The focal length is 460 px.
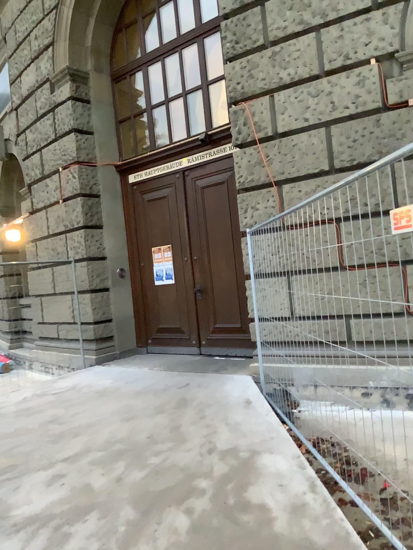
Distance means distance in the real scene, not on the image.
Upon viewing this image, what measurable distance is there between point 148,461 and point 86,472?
44 centimetres

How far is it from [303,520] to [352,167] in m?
3.33

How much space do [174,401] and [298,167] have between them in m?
2.80

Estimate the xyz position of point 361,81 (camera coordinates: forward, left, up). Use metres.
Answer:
(4.59, -1.57, 1.88)

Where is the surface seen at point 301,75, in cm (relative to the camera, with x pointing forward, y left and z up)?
(492, -103, 209)

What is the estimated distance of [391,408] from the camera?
2.21 m

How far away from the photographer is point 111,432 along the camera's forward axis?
400 centimetres

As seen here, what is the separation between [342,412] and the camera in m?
2.65

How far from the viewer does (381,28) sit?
4492 millimetres

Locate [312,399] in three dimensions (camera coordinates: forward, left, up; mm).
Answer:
(3184, -741, -911)

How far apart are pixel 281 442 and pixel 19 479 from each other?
1917 millimetres

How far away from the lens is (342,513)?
2.81 metres

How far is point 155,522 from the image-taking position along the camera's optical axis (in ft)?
8.38

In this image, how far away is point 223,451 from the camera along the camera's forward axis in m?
3.41

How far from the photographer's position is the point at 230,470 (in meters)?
3.10

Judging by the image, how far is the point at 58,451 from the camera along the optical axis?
145 inches
